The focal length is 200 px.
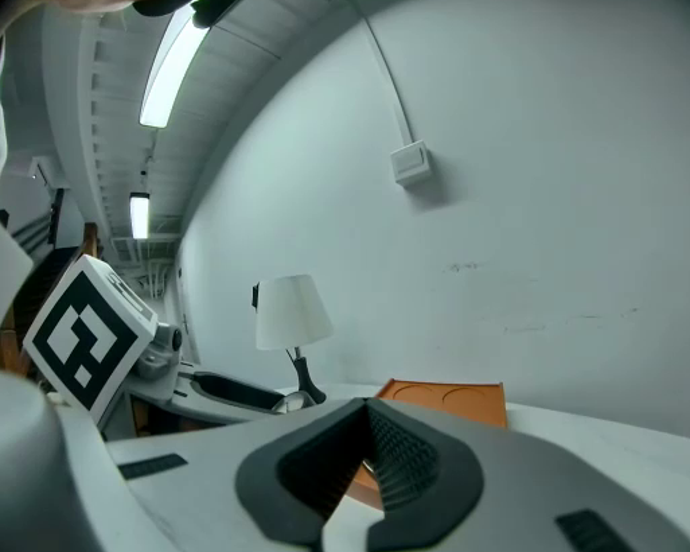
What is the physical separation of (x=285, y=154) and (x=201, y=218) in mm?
1512

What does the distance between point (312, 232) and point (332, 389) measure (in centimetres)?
53.0

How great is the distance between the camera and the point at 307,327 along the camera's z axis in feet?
1.52

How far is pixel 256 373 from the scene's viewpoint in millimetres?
1138

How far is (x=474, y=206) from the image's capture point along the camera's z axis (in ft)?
1.26

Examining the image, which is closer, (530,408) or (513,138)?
(530,408)

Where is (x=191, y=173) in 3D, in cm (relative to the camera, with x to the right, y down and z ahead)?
(-177.5, -121.0, 197.3)

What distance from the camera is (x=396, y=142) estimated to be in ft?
1.62

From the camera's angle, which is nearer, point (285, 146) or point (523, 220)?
point (523, 220)

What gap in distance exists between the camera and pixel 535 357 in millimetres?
302

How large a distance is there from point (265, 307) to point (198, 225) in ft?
6.61

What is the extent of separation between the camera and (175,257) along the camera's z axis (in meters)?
3.23

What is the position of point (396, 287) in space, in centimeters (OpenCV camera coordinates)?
(13.2, 2.9, 51.4)

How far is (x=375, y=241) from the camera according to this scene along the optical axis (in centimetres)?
54.7

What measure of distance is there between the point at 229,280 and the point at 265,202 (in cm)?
65.0

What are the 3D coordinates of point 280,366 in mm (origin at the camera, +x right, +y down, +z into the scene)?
(-325, 442, 930)

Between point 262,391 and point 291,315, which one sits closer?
point 262,391

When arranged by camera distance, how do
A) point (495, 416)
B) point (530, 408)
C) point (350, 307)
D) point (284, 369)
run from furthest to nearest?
point (284, 369), point (350, 307), point (530, 408), point (495, 416)

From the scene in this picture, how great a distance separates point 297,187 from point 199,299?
1.93m

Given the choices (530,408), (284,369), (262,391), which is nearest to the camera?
(262,391)

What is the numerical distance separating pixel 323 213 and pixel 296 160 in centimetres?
29.6

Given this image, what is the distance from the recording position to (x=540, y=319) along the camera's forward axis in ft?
0.99

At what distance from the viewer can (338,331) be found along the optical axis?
65.2 centimetres
